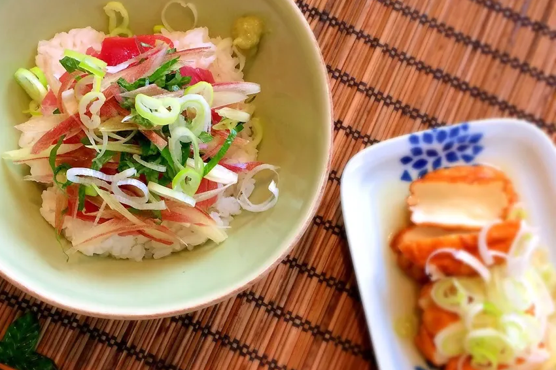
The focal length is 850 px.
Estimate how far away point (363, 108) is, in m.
0.413
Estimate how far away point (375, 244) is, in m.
0.404
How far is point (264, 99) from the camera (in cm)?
37.0
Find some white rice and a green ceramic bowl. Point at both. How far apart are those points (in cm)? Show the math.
White rice: pixel (184, 233), depth ~ 35.5 cm
Green ceramic bowl: pixel (73, 4), depth ~ 35.6 cm
Gap in the image plane ~ 10.7 cm
Depth gap = 35.6 - 35.5 = 0.1 cm
Total distance = sqrt(gap in the image plane**2 + depth gap**2) = sqrt(10.7**2 + 0.1**2) = 10.7 cm
